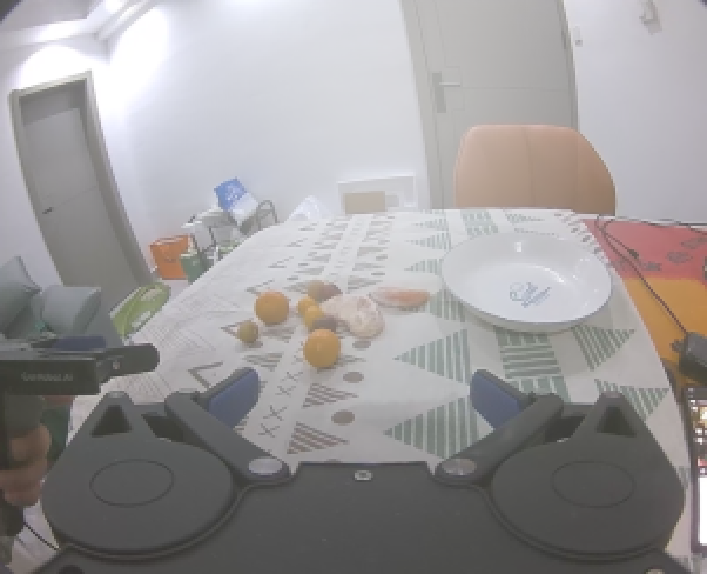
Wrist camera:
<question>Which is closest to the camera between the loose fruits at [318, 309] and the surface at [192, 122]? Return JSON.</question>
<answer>{"value": "loose fruits at [318, 309]"}</answer>
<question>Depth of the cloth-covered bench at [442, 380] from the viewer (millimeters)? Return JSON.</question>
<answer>{"value_mm": 277}</answer>
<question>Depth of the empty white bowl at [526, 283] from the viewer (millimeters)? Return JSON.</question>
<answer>{"value_mm": 371}</answer>
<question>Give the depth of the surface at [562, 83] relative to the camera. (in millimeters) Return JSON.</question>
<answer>{"value_mm": 1249}</answer>
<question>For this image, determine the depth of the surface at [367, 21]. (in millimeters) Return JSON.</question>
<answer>{"value_mm": 1330}</answer>
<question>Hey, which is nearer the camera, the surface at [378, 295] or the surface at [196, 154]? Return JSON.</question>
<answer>{"value": "surface at [378, 295]"}</answer>
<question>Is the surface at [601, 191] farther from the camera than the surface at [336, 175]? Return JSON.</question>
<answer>{"value": false}</answer>
